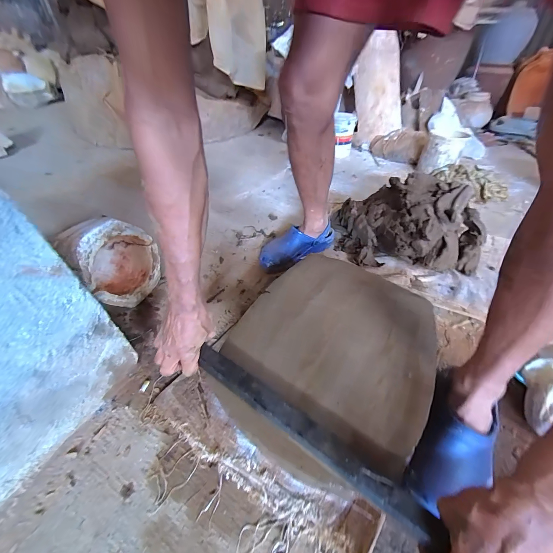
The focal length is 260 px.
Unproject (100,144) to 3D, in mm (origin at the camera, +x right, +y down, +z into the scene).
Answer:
(-1051, -790, 1547)

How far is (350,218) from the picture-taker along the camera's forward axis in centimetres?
79.2

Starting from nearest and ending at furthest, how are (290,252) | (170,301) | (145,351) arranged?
(170,301)
(145,351)
(290,252)

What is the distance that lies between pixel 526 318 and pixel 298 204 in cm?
84.2

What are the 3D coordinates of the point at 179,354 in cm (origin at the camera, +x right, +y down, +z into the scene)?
(-15.3, 12.4, 40.9)

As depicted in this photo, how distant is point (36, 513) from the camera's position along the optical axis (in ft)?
1.272

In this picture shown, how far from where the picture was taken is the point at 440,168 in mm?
1174

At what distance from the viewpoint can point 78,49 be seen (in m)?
1.344

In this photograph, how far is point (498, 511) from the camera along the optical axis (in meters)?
0.240

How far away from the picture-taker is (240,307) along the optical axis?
26.51 inches

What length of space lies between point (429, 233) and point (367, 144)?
105.4 centimetres

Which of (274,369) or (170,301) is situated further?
(274,369)

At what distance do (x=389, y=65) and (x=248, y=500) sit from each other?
6.141 ft

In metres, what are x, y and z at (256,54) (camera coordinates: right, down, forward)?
(-0.111, -1.250, 1.457)

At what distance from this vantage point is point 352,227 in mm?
794

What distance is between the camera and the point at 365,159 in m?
1.417

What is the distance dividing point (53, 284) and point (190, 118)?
288mm

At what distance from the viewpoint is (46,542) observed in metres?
0.366

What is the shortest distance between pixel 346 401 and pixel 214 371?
0.703ft

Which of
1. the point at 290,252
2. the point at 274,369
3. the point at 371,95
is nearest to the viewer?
the point at 274,369

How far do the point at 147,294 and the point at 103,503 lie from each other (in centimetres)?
41.9

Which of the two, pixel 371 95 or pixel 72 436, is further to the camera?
pixel 371 95

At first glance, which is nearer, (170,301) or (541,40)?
(170,301)
